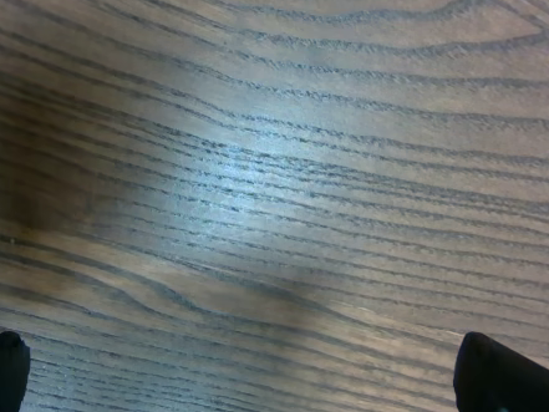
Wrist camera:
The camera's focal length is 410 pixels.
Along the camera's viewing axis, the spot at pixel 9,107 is 11 cm out.
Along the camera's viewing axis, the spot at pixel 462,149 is 16 cm out.
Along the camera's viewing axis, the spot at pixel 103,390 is 13 cm out.
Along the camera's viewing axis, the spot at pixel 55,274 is 12 cm out.
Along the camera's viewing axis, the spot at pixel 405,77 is 15 cm out.
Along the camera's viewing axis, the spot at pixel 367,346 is 15 cm out.
